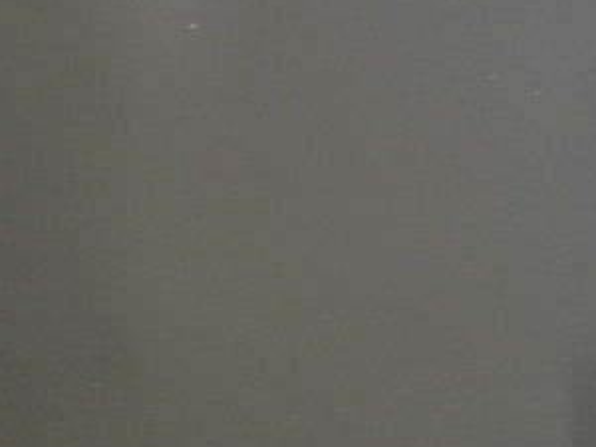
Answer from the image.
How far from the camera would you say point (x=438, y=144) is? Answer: 12.8 inches
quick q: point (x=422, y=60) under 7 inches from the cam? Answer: no
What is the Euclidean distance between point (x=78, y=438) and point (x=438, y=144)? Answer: 6.1 inches
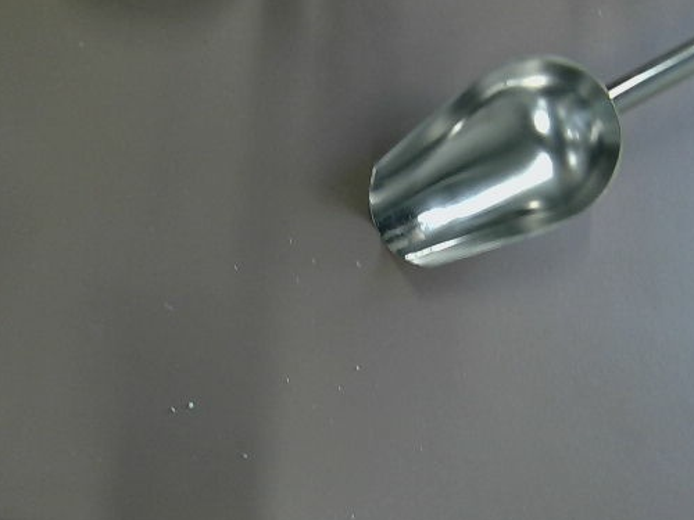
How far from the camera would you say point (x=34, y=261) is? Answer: 15.5 inches
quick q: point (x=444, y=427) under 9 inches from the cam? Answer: no
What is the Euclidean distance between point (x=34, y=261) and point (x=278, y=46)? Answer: 8.0 inches
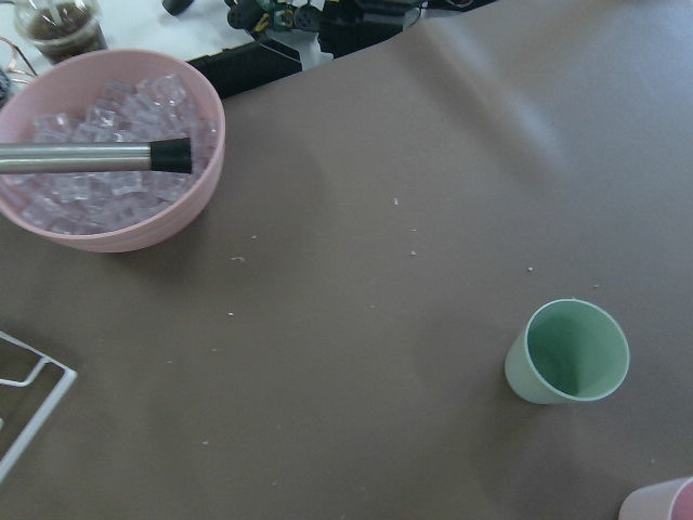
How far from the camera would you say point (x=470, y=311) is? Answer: 18.4 inches
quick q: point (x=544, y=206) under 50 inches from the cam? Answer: yes
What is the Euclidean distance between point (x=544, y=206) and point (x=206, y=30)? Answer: 19.6 inches
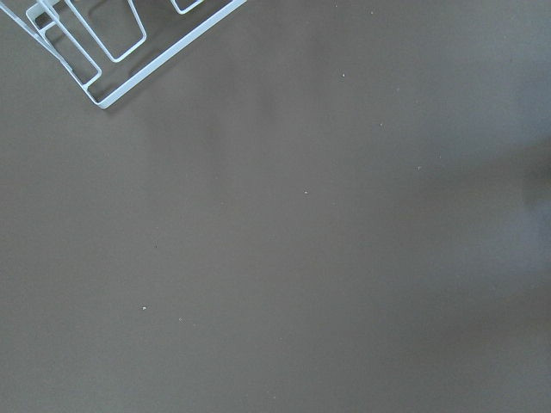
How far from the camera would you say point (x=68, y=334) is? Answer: 15.5 inches
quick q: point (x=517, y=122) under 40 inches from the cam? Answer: yes
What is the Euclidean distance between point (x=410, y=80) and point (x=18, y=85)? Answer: 16.0 inches
